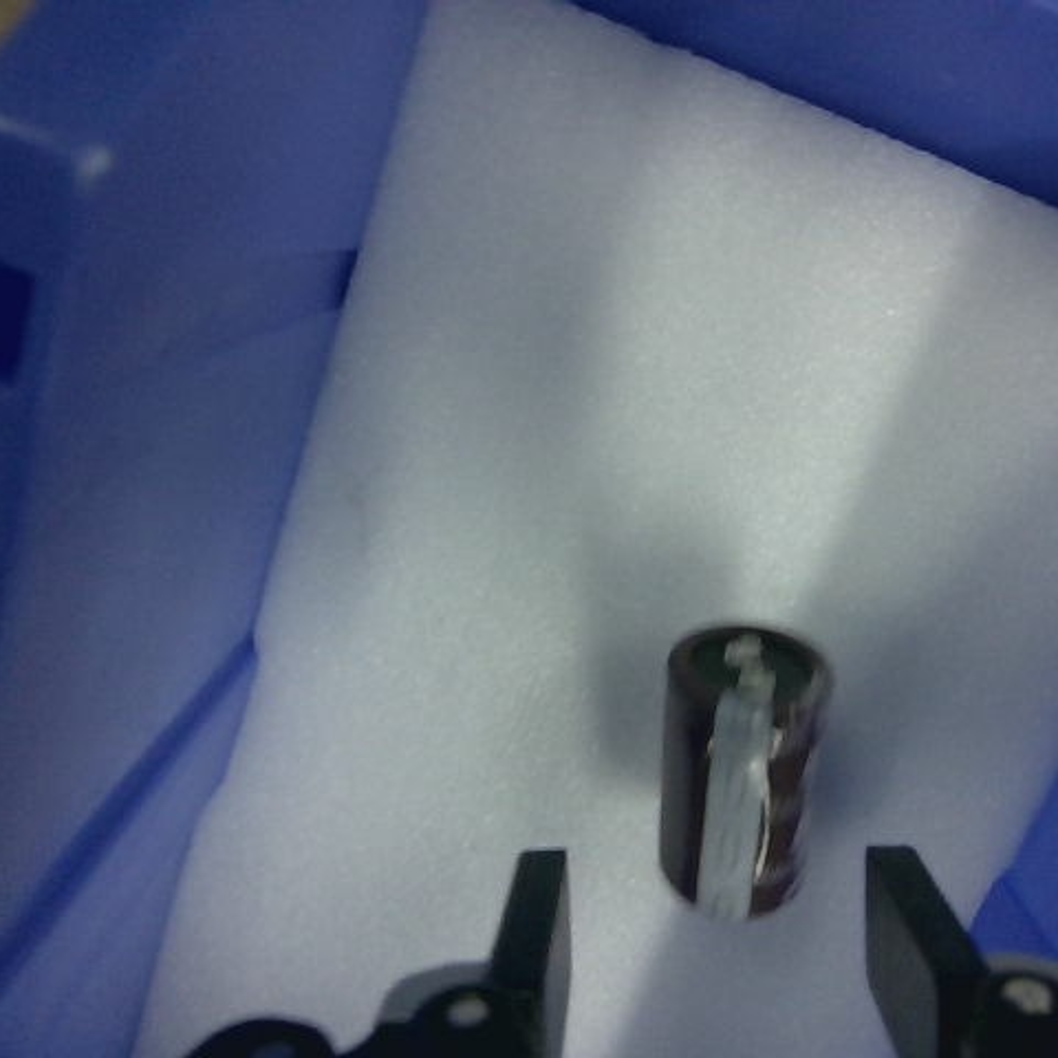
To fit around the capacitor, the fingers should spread 30 millimetres.
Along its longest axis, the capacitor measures 61 millimetres.
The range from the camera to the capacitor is 200 millimetres.
